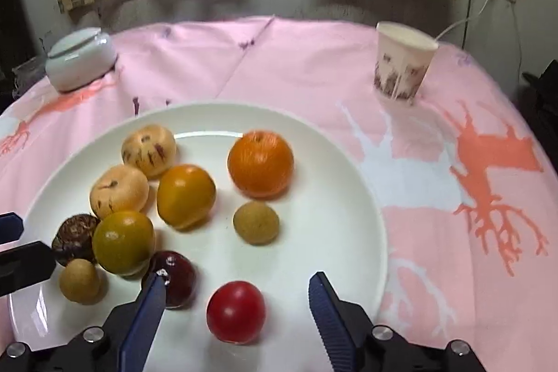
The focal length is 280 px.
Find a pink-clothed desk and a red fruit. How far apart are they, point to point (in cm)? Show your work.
Pink-clothed desk: at (473, 228), depth ≈ 16.1 cm
Red fruit: at (236, 311), depth ≈ 12.3 cm
Offset across the image ≈ 18.3 cm
Depth offset = 16.1 − 12.3 = 3.8 cm
Distance = √(offset across the image² + depth offset²) = √(18.3² + 3.8²) = 18.7 cm
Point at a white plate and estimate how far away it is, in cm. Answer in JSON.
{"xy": [335, 200], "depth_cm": 18.1}
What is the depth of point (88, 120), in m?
0.317
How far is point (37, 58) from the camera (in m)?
0.775
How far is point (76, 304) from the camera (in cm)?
16.2
